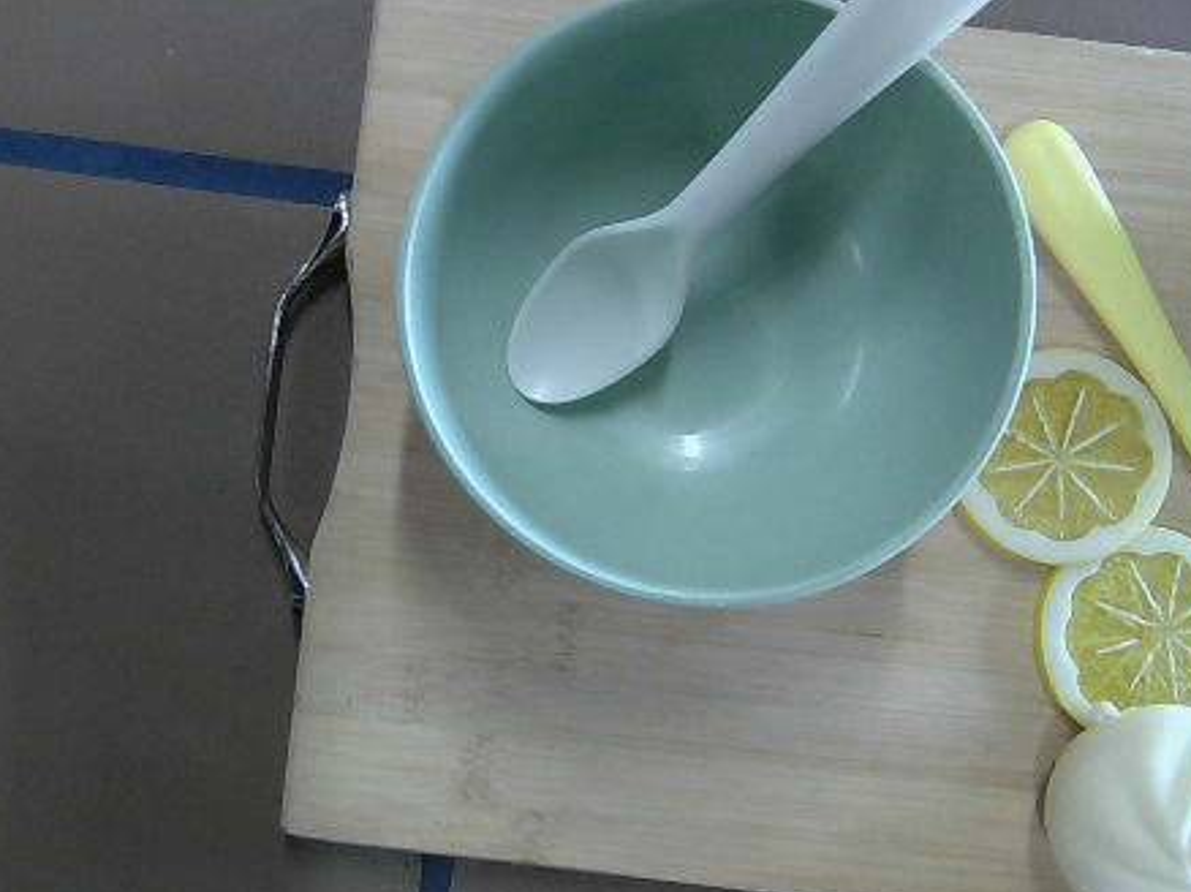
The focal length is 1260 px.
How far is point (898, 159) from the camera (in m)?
0.289
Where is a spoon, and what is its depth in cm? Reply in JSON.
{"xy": [602, 311], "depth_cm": 31.0}
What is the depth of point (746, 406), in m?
0.322
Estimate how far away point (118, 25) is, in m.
0.356
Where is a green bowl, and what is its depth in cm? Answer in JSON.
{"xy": [830, 392], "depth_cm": 31.1}
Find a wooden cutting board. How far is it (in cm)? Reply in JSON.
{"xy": [855, 743], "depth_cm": 34.4}
